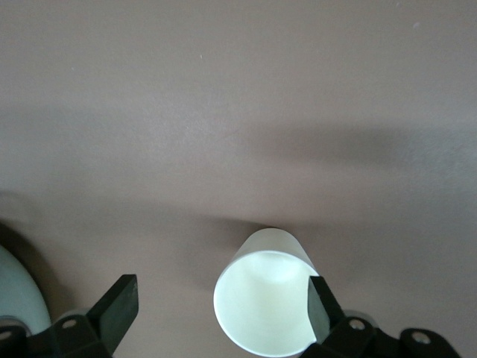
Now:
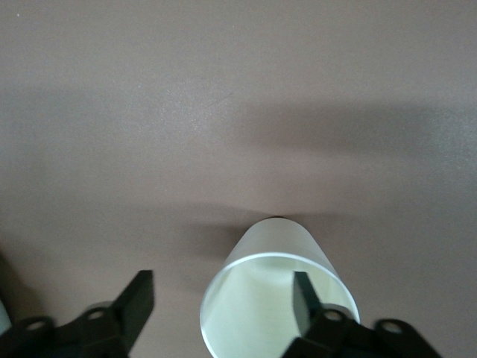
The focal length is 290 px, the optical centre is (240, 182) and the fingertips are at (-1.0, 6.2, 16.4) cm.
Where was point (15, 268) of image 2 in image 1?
[54, 269]
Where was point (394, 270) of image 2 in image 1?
[366, 270]
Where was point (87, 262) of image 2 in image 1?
[114, 260]
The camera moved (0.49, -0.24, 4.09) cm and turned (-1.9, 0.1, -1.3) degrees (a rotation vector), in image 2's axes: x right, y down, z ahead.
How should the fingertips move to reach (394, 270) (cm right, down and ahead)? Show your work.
Match in image 1: (366, 270)
Lens distortion: too large to triangulate
Estimated depth ≈ 21.1 cm
Right of the camera = (x - centre x) * depth / focal length = (394 - 240) * 21.1 / 290 = 11.2 cm
Down from the camera = (y - centre y) * depth / focal length = (270 - 182) * 21.1 / 290 = 6.4 cm
Offset = (right, down, depth) - fingertips = (11.2, 6.4, 21.1) - (-1.0, 6.2, 16.4) = (12.2, 0.2, 4.7) cm
Between the fingers? no
